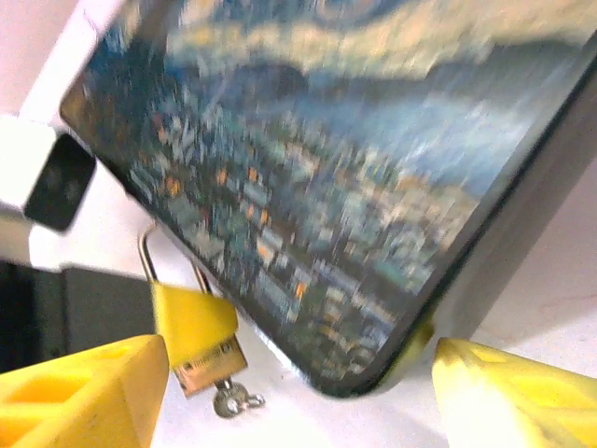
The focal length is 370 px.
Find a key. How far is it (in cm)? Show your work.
Location: (235, 400)
Edge pixels: (229, 378), (242, 411)
Apparent span = √((242 - 229)² + (411 - 378)²) = 35 px
Actual span ≈ 1.6 cm
Distance from the camera = focal length · actual span / apparent span = 370 · 1.6 / 35 = 16.9 cm
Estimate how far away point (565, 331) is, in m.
0.128
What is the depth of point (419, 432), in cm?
14.1
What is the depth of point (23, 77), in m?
0.570
